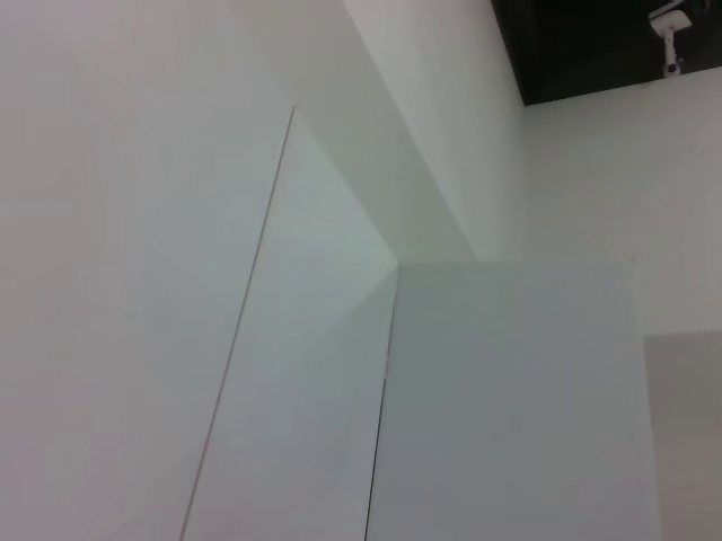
A straight line from the surface at 23,56 to the surface at 299,519 would be 56.8cm long.
From the viewpoint of this photo, the surface at 150,383 is 58.2cm away.
The distance between the lens and the surface at 621,135 is 233.4cm.
The surface at 299,519 is at a depth of 80.5cm.
The surface at 367,25 lies at roughly 117.5cm from the camera.
